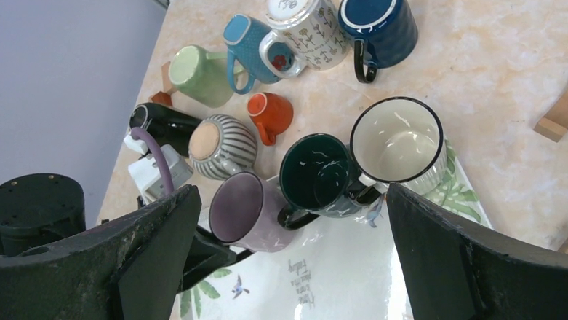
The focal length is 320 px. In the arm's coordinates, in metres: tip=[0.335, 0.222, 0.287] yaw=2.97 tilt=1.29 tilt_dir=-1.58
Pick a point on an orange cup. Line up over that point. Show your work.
Orange cup: pixel (270, 108)
Spot straight below the gripper: (405, 238)
Offset right in the image ≈ -0.160 m
Offset up in the image ≈ 0.187 m
Image right, in the arm's axes = (cos(yaw), sin(yaw)) = (cos(2.97), sin(2.97)) = (-0.985, 0.171)
Image up, in the arm's axes = (-sin(yaw), cos(yaw)) = (-0.171, -0.985)
Move = offset right × image right + offset up × image up = -0.160 × (-0.985, 0.171) + 0.187 × (-0.171, -0.985) = (0.126, -0.212) m
New position = tip + move = (0.335, 0.222) + (0.126, -0.212) = (0.461, 0.010) m
Length of the move = √(0.126² + (-0.212)²) = 0.247 m
Lined up before the move (within 0.02 m)? 0.247 ≥ 0.02, so no
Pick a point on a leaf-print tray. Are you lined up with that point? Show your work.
Leaf-print tray: pixel (332, 278)
Spot straight below the gripper: (405, 238)
Offset right in the image ≈ -0.094 m
Offset up in the image ≈ -0.044 m
Image right, in the arm's axes = (cos(yaw), sin(yaw)) = (cos(2.97), sin(2.97)) = (-0.985, 0.171)
Image up, in the arm's axes = (-sin(yaw), cos(yaw)) = (-0.171, -0.985)
Move = offset right × image right + offset up × image up = -0.094 × (-0.985, 0.171) + (-0.044) × (-0.171, -0.985) = (0.100, 0.027) m
New position = tip + move = (0.335, 0.222) + (0.100, 0.027) = (0.435, 0.249) m
Length of the move = √(0.100² + 0.027²) = 0.104 m
Lined up (within 0.02 m)? 0.104 ≥ 0.02, so no
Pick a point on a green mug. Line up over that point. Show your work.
Green mug: pixel (197, 70)
Spot straight below the gripper: (405, 238)
Offset right in the image ≈ -0.277 m
Offset up in the image ≈ 0.267 m
Image right, in the arm's axes = (cos(yaw), sin(yaw)) = (cos(2.97), sin(2.97)) = (-0.985, 0.171)
Image up, in the arm's axes = (-sin(yaw), cos(yaw)) = (-0.171, -0.985)
Move = offset right × image right + offset up × image up = -0.277 × (-0.985, 0.171) + 0.267 × (-0.171, -0.985) = (0.227, -0.310) m
New position = tip + move = (0.335, 0.222) + (0.227, -0.310) = (0.562, -0.088) m
Length of the move = √(0.227² + (-0.310)²) = 0.384 m
Lined up before the move (within 0.02 m)? 0.384 ≥ 0.02, so no
